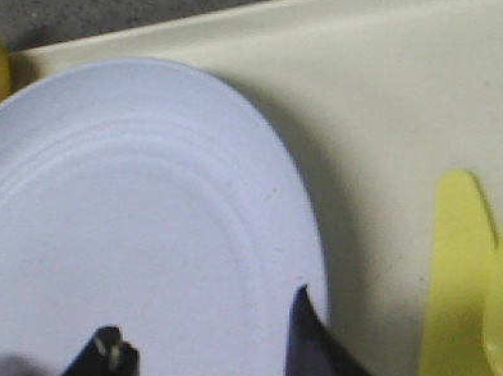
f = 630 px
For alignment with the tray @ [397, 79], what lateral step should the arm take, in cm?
6.5 cm to the right.
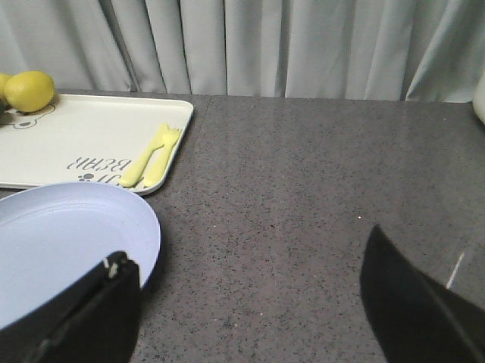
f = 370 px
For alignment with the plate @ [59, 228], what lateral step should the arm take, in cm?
21.0 cm to the left.
